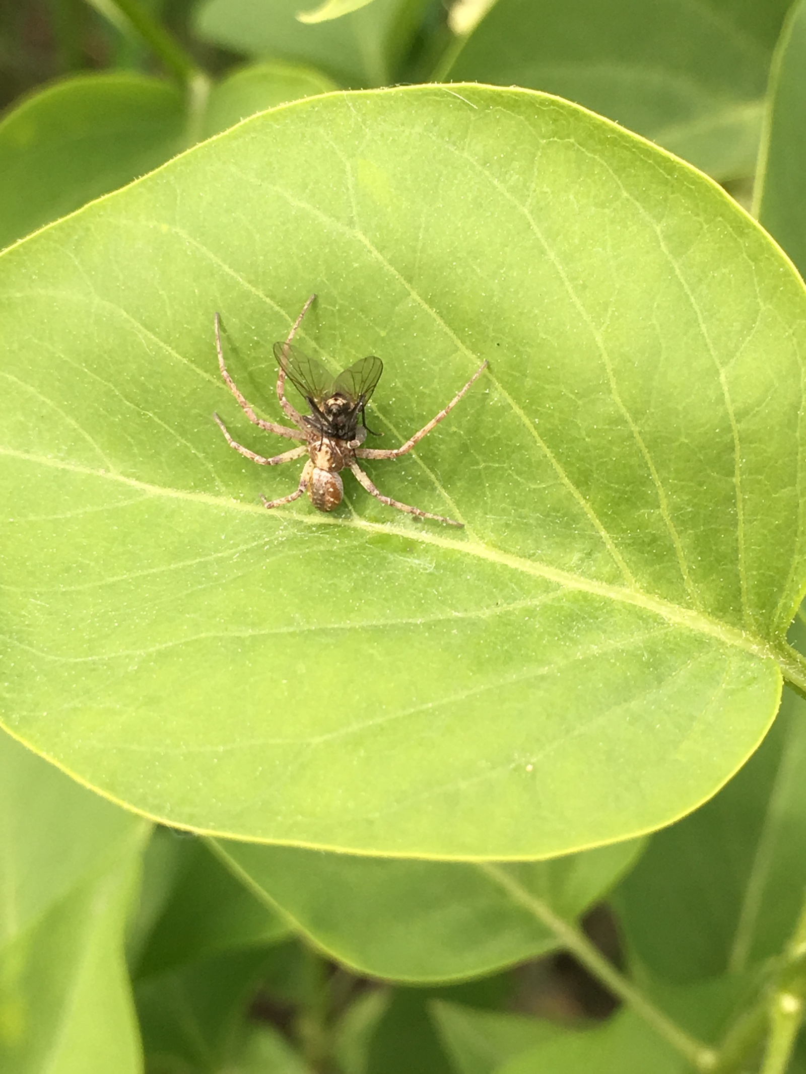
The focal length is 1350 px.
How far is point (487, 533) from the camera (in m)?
0.08
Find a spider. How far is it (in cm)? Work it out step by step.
Location: (327, 423)
Endpoints: (215, 333), (462, 524)
Apparent span = √((462 − 215)² + (524 − 333)²) = 312 px
Physical span ≈ 2.0 cm
Distance from the camera = focal length × physical span ÷ apparent span = 1350 × 2.0 ÷ 312 = 8.7 cm
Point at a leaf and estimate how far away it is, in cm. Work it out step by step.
Location: (420, 906)
Endpoints: (223, 857), (601, 896)
Apparent span = √((601 − 223)² + (896 − 857)²) = 380 px
Physical span ≈ 2.8 cm
Distance from the camera = focal length × physical span ÷ apparent span = 1350 × 2.8 ÷ 380 = 9.9 cm
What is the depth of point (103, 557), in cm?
8.0
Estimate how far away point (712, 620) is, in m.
0.08
